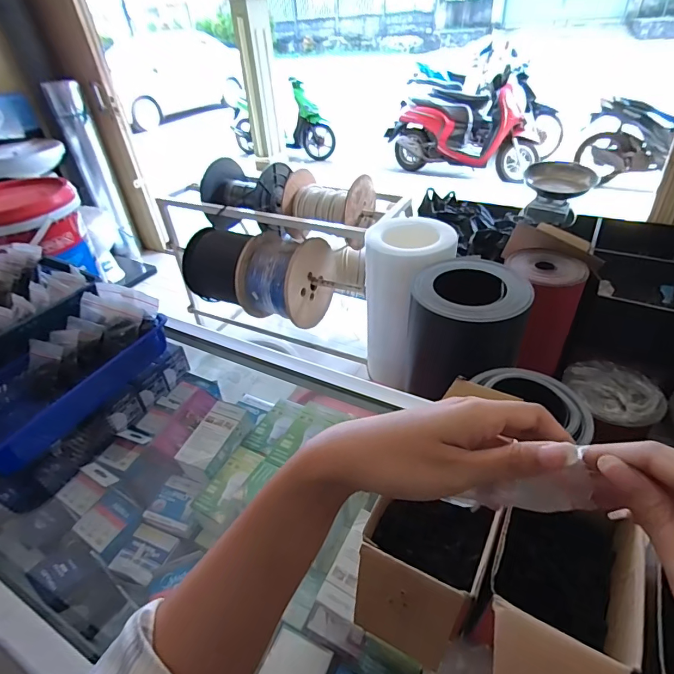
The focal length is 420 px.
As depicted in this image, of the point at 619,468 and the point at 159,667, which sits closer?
the point at 619,468

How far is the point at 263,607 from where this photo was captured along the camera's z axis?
0.758ft

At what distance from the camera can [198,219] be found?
1.896 meters

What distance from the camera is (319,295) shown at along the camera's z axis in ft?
5.458

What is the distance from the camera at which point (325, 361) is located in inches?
90.69

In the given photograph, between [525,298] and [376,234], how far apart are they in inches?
16.09

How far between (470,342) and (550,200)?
110.3 cm

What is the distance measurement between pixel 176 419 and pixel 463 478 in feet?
1.647

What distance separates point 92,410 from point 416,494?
18.36 inches

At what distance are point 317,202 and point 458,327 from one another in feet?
3.238

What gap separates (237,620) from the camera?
0.733 ft

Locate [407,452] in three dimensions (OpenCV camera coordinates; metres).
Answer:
(0.036, 0.058, 0.213)

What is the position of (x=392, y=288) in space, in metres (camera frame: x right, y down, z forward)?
(0.141, -0.122, 1.070)

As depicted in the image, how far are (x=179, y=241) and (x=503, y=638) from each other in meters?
1.939

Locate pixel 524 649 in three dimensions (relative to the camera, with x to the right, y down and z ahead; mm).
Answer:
(107, 178, 241)

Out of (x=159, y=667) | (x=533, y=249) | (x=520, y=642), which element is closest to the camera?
(x=159, y=667)

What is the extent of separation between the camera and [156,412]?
2.278 feet

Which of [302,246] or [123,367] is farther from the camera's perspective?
[302,246]

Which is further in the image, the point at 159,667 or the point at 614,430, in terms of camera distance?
the point at 614,430

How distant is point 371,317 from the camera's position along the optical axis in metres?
1.153

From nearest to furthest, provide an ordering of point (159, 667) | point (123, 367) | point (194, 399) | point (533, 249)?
point (159, 667), point (123, 367), point (194, 399), point (533, 249)

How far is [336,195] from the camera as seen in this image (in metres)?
1.581

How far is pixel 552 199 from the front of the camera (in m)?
1.599
